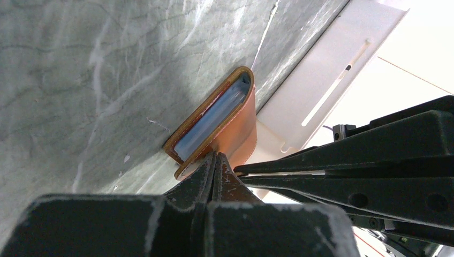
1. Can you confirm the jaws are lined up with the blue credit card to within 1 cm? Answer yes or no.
No
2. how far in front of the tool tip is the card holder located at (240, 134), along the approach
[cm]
Approximately 1.9 cm.
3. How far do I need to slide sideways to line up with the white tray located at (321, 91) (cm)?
Roughly 10.6 cm to the right for the white tray.
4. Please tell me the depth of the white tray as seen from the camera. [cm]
Depth: 24.5 cm.
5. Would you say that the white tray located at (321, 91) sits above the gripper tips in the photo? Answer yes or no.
Yes.
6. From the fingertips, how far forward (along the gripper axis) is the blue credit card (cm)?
About 1.2 cm.
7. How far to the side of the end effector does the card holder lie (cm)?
Should be 1.5 cm to the right.
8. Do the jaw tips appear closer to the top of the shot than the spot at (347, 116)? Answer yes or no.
No.
